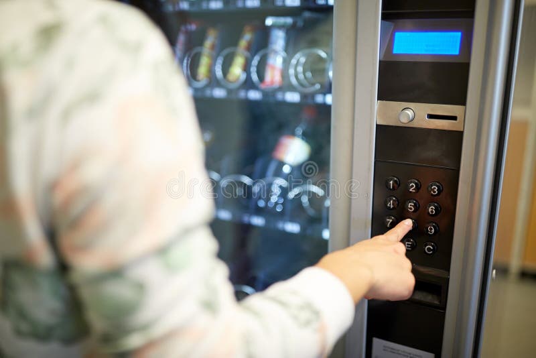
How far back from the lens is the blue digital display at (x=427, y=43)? Around 84.2 centimetres.
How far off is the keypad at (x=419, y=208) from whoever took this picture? Its depth is about 88.3 centimetres.
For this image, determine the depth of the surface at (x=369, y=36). The depth is 86.7 centimetres.
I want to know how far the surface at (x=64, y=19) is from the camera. Its depth is about 58.0 centimetres.
